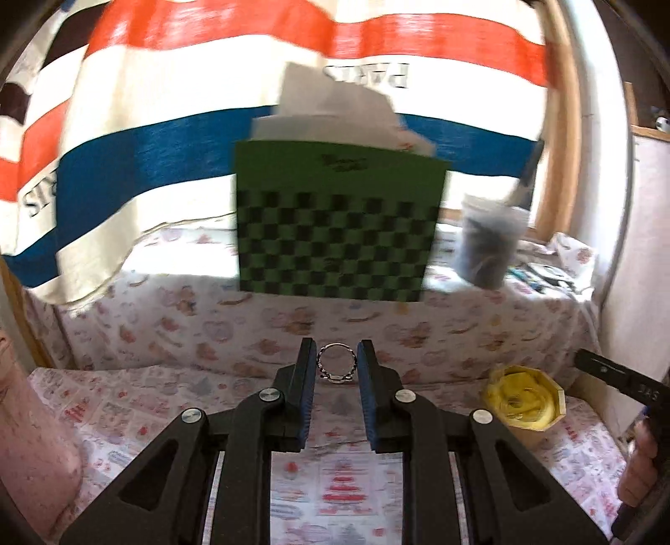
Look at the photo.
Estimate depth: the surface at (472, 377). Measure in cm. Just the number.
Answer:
31.9
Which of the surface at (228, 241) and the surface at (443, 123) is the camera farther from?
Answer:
surface at (228, 241)
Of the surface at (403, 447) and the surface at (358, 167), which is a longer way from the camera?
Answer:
surface at (358, 167)
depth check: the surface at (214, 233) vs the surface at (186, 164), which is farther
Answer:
surface at (214, 233)
